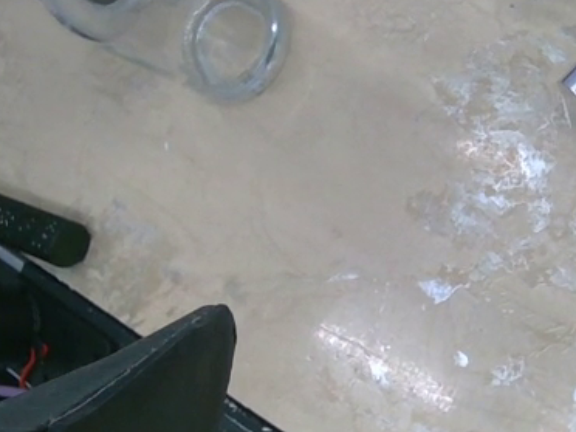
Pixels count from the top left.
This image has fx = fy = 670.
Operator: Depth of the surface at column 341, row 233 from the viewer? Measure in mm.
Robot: 477 millimeters.
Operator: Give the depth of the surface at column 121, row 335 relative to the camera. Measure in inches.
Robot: 22.4 inches.
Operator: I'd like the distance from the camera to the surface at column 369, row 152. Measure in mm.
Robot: 474 millimeters.
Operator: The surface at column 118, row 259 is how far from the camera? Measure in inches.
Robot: 23.0 inches.
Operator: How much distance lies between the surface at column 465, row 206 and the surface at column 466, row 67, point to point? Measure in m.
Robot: 0.095 meters.
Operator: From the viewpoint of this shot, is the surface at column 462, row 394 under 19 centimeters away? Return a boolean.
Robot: False
